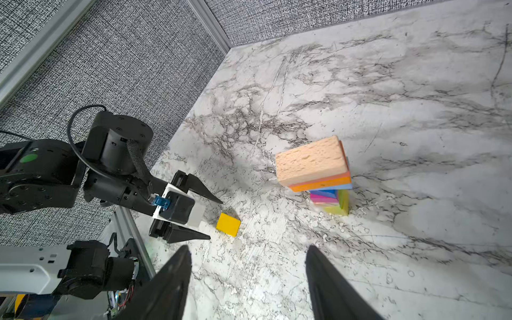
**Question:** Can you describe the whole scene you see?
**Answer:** A white marble-patterned tabletop with grey veins holds a small stack of colourful pieces topped by a light wooden block, and a small yellow block lies apart from it. On the left, a black robot arm with a two-fingered gripper reaches over the table, with a grey woven-textured surface behind it. Two dark fingertips show at the bottom edge of the view.

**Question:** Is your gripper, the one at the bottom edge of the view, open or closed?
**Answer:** It is open, with a gap between the two fingertips.

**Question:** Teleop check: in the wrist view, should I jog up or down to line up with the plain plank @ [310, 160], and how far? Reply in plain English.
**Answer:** Should be 1.1 centimetres up.

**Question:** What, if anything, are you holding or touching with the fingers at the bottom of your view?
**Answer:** Nothing can be seen between or against those fingers.

